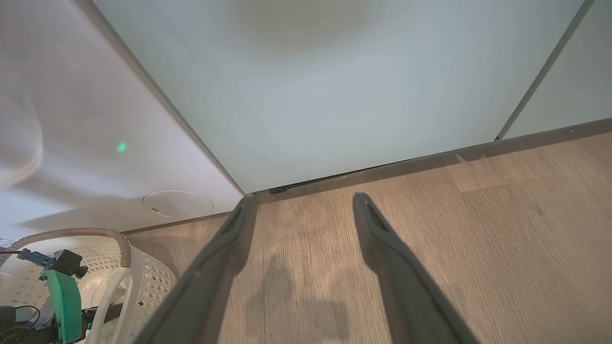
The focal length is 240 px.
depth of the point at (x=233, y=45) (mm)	191
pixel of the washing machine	(x=72, y=144)
